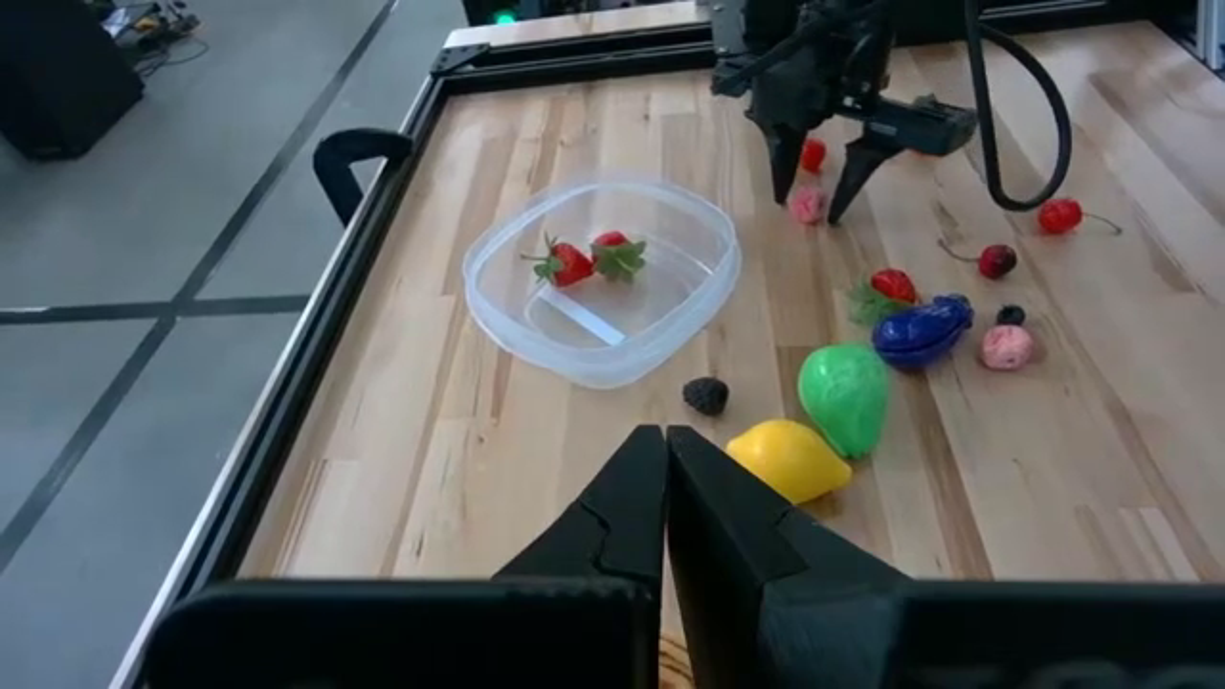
Query: Does the green fruit located at (845, 376) need moving right or left to be centred horizontally in the frame?
Result: left
Query: To bring the strawberry located at (615, 251) to the green fruit located at (845, 376), is the motion to the right or to the left in the image?
Result: right
Query: Vertical direction only, in the image: which way is the strawberry located at (615, 251) from the black berry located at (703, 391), up or down?
Result: up
Query: Is the green fruit located at (845, 376) less than 10 cm wide from edge to edge?
Result: yes
Query: To land on the green fruit located at (845, 376), should the strawberry located at (615, 251) move up or down on screen?
Result: down
Query: Is the strawberry located at (615, 251) too wide to fit between gripper fingers opened all the way to 9 cm?
Result: no
